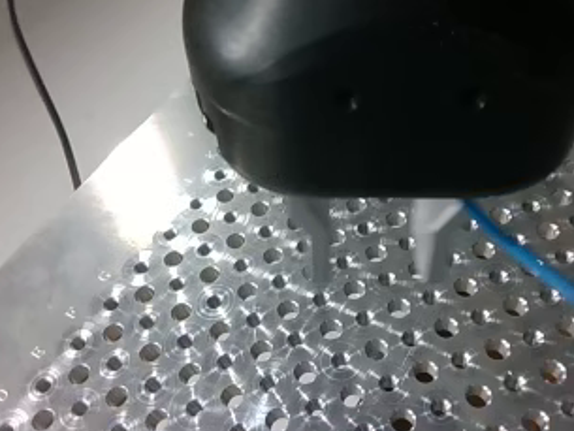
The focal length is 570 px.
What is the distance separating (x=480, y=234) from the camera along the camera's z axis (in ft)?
0.783

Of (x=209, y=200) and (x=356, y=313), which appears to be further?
(x=209, y=200)

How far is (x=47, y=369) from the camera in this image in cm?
23.3

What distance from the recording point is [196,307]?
24.0 centimetres

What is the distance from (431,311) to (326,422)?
5.9 cm

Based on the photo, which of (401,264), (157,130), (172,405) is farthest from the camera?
(157,130)

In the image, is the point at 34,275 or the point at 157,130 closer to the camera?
the point at 34,275

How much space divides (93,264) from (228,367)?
8.5cm

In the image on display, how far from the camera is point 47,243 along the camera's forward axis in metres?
0.275

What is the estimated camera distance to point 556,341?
0.204m

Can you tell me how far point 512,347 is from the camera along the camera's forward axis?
0.206m

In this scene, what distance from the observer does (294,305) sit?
0.232 meters

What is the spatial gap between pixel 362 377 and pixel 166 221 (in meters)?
0.119

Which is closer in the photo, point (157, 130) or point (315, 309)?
point (315, 309)

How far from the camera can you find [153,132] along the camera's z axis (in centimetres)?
31.2

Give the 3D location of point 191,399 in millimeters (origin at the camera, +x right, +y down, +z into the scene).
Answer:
(-35, 68, 214)

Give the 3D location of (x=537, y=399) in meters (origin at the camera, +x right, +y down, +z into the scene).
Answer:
(0.087, 0.064, 0.193)

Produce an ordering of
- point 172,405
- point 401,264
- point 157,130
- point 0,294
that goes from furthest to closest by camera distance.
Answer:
point 157,130
point 0,294
point 401,264
point 172,405

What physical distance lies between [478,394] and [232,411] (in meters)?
0.089

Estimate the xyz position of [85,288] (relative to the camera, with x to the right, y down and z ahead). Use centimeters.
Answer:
(-8.7, 3.2, 25.4)

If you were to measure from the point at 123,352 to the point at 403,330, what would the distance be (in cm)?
11.1

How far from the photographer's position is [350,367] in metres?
0.211

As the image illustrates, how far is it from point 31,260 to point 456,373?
0.193m
